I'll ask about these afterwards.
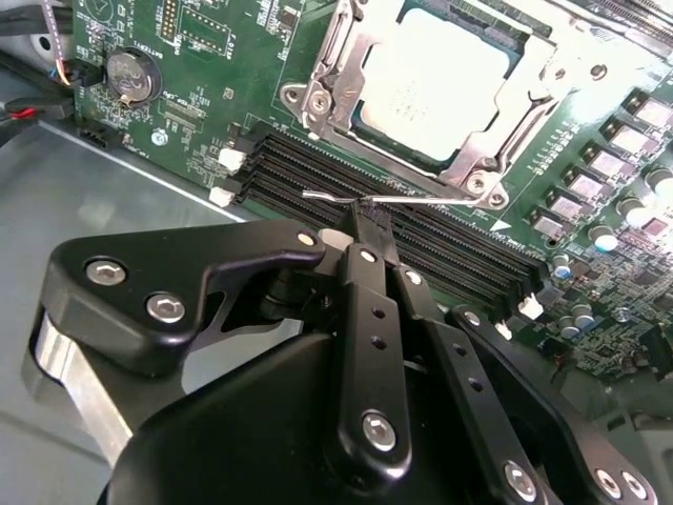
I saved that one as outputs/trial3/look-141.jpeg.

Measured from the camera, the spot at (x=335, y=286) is 113 millimetres away.
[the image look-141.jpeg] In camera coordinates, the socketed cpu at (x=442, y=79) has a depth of 143 millimetres.
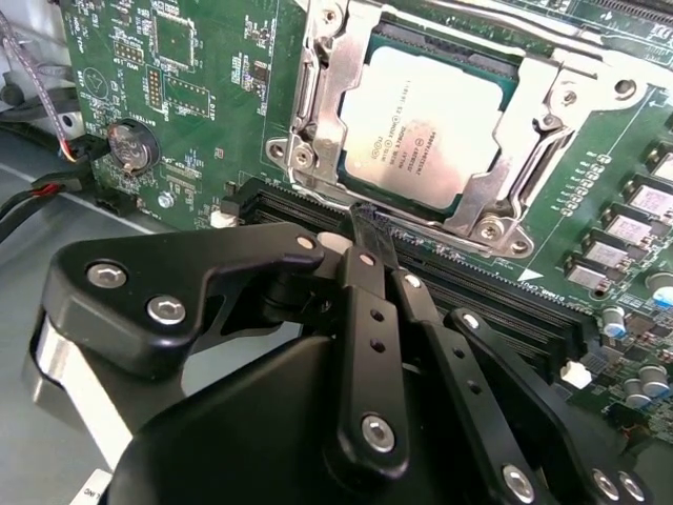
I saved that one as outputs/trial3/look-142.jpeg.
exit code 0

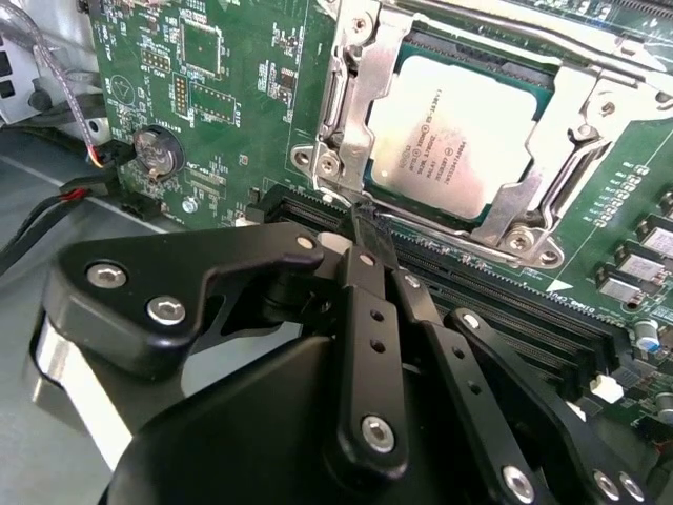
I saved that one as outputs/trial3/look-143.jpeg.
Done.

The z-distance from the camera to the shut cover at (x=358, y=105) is 130 millimetres.
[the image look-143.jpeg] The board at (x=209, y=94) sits 157 millimetres from the camera.
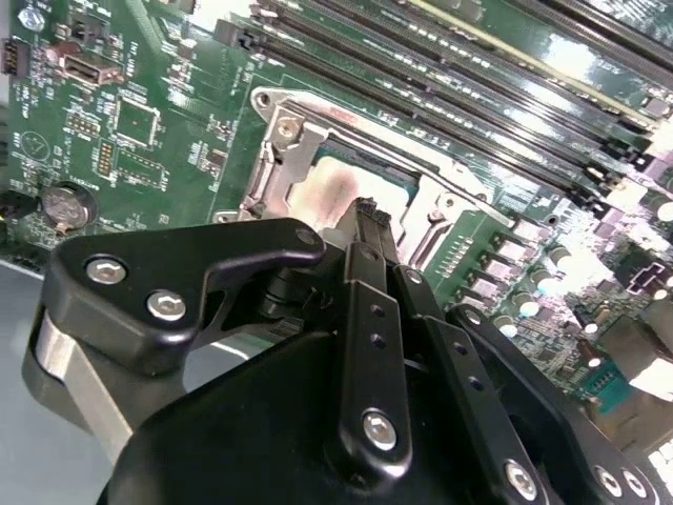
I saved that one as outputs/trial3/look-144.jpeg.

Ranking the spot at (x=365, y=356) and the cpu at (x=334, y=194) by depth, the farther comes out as the cpu at (x=334, y=194).
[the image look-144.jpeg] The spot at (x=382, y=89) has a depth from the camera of 149 millimetres.
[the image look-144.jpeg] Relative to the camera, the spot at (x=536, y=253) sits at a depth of 179 millimetres.
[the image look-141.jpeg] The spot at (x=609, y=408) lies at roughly 206 millimetres from the camera.
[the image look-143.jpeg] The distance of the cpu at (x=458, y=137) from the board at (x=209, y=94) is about 94 millimetres.
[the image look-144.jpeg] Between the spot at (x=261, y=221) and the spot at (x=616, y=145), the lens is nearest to the spot at (x=261, y=221).
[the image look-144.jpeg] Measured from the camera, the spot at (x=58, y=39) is 153 millimetres away.
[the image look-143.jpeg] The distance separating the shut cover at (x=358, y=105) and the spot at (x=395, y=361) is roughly 82 millimetres.
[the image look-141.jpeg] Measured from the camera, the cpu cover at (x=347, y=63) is 149 millimetres away.
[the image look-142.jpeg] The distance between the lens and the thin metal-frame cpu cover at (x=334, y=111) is 133 millimetres.
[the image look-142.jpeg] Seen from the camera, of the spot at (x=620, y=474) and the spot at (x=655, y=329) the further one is the spot at (x=655, y=329).
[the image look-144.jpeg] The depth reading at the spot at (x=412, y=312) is 109 millimetres.
